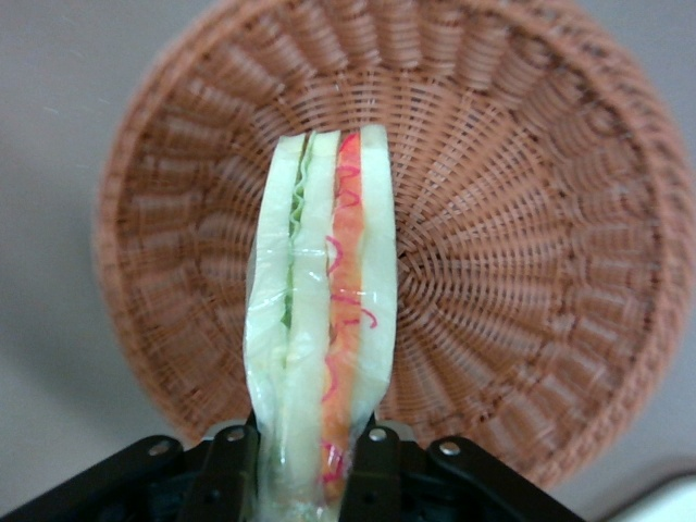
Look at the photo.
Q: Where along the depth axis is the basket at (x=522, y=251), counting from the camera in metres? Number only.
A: 0.237
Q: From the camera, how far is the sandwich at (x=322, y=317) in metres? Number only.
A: 0.135
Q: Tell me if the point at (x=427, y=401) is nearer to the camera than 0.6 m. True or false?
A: true
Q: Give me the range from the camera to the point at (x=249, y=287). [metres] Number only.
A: 0.149
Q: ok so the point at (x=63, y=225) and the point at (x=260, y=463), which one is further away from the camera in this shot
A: point at (x=63, y=225)
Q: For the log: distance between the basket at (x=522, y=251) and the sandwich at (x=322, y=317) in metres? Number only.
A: 0.148
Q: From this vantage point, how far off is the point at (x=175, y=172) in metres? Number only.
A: 0.229
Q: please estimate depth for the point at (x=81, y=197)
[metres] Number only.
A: 0.270
